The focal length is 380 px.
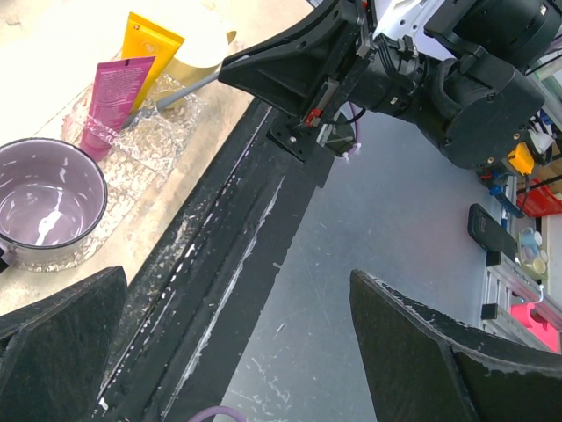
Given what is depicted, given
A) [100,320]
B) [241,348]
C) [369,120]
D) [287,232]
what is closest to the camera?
[100,320]

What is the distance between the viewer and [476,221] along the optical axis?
0.747 metres

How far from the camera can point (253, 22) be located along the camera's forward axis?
0.594 m

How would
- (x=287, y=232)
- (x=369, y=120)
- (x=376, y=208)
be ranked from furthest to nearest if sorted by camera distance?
(x=369, y=120)
(x=376, y=208)
(x=287, y=232)

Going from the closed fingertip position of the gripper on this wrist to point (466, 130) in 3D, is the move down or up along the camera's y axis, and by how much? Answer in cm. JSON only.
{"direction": "up", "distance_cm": 8.0}

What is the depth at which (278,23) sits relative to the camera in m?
0.631

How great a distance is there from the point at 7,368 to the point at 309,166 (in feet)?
1.647

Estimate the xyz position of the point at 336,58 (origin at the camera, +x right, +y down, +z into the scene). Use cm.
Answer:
(4.2, -11.7, 29.4)

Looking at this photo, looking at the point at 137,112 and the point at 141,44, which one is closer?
the point at 141,44

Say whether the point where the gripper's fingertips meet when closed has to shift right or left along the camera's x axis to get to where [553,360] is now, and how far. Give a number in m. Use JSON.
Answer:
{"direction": "right", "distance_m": 0.061}

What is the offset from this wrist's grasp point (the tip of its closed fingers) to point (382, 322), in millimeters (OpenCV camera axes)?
(46, 7, -37)

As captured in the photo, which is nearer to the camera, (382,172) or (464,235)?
(382,172)

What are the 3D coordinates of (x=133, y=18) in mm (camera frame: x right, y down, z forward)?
(-116, -151, 289)

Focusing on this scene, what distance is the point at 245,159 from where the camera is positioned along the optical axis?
1.640 ft

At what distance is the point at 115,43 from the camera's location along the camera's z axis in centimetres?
44.4

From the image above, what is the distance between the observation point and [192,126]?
38.2cm

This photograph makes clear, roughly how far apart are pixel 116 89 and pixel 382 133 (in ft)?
1.650

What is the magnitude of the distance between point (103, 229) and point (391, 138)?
515mm

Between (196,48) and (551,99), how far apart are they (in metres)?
1.202

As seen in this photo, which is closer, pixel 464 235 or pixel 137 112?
pixel 137 112

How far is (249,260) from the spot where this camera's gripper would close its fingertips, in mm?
309

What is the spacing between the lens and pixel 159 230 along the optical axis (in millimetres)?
407

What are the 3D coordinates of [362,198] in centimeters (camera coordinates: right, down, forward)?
(12.5, -2.0, 60.0)

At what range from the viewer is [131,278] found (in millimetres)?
375

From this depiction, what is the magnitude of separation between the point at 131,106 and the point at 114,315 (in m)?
0.243

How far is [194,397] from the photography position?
370 mm

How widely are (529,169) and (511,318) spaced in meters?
0.305
